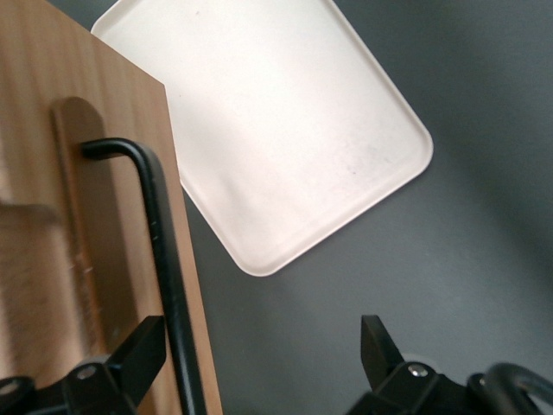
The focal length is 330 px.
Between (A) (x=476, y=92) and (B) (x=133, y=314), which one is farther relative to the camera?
(A) (x=476, y=92)

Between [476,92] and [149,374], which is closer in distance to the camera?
[149,374]

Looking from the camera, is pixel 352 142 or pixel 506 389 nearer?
pixel 506 389

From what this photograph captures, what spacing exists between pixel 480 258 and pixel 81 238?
399 millimetres

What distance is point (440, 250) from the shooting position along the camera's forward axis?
1.269 ft

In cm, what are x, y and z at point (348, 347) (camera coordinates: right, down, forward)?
(8.4, 17.2, 41.0)

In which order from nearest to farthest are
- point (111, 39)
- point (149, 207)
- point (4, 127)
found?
1. point (4, 127)
2. point (149, 207)
3. point (111, 39)

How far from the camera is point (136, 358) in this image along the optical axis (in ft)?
0.371

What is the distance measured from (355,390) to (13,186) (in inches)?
16.54

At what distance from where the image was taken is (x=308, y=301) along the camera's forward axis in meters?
0.415

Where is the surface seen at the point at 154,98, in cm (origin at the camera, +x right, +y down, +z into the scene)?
(-8.9, -7.7, 23.3)

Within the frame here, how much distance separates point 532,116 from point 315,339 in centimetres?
36.0

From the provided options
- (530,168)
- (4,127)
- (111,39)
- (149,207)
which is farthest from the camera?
(111,39)

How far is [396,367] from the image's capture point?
0.339 ft

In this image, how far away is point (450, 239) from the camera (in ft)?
1.261

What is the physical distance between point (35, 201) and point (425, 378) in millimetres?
149

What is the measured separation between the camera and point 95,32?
431 mm

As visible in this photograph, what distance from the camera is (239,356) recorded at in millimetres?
437

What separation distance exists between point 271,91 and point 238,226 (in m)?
0.172

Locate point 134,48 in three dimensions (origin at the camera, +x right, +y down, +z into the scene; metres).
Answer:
(-0.188, -0.206, 0.426)

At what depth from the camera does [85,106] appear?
16.3 cm

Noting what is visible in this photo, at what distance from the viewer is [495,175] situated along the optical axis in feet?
1.227

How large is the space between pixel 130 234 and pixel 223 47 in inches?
12.36
